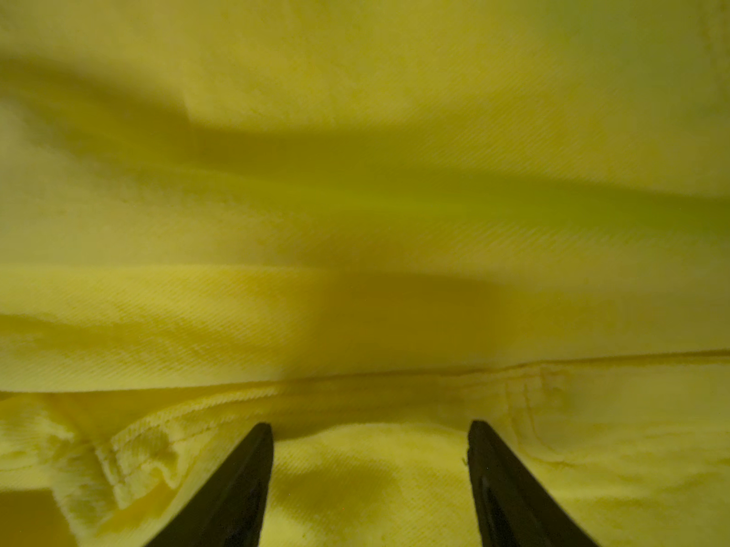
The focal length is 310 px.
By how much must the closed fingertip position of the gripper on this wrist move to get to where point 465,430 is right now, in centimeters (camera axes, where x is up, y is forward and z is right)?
(-0.2, 1.0, 3.5)

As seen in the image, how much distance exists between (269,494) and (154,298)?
0.07 meters

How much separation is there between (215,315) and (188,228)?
2.7cm

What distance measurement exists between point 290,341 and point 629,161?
119mm

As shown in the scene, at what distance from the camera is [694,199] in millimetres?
94

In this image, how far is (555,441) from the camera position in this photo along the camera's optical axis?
4.14 inches

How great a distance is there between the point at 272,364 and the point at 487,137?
9.7 centimetres

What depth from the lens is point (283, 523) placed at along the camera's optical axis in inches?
4.32

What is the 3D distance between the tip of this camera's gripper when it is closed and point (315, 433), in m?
0.02

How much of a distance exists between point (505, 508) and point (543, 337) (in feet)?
0.17

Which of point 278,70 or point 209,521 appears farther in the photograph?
point 278,70

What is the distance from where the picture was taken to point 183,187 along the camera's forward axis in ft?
0.29

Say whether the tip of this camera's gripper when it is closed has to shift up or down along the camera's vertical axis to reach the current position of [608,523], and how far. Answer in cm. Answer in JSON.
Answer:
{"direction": "down", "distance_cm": 3.6}

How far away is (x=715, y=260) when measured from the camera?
9.3 cm

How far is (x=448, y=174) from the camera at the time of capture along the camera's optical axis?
0.10m

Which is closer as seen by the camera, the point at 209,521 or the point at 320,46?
the point at 209,521

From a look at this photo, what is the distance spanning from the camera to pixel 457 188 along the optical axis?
3.81 inches

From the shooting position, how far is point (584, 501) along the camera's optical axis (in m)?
0.11

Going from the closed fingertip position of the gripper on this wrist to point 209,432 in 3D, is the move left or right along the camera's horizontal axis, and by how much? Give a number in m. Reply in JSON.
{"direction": "left", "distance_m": 0.053}

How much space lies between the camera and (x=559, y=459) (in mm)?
109

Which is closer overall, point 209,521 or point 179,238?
point 209,521

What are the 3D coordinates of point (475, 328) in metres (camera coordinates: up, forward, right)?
(-0.017, 0.103, 0.037)

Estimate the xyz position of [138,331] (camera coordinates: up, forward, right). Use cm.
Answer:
(-1.7, 9.9, -7.2)

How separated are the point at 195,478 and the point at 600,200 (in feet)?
0.52

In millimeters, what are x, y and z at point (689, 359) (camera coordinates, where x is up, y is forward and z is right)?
(-27, 103, 109)
